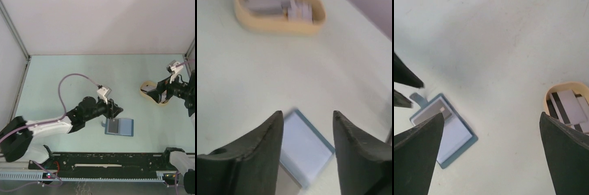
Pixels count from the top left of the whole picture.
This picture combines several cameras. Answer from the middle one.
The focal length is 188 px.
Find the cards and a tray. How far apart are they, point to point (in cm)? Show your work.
Cards: pixel (264, 3), depth ≈ 37.9 cm
Tray: pixel (268, 25), depth ≈ 36.1 cm
Difference across the image ≈ 5.2 cm
Depth difference = 37.9 - 36.1 = 1.8 cm
Distance = √(difference across the image² + depth difference²) = √(5.2² + 1.8²) = 5.5 cm
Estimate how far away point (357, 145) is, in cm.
8.0
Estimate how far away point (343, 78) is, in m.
0.415
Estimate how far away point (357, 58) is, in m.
0.463
